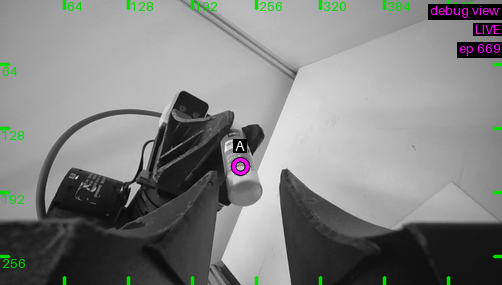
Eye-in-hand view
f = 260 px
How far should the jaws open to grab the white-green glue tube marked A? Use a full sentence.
The real width of the white-green glue tube marked A is roughly 19 mm.

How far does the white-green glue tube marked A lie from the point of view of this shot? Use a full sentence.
The distance between the lens and the white-green glue tube marked A is 151 mm.

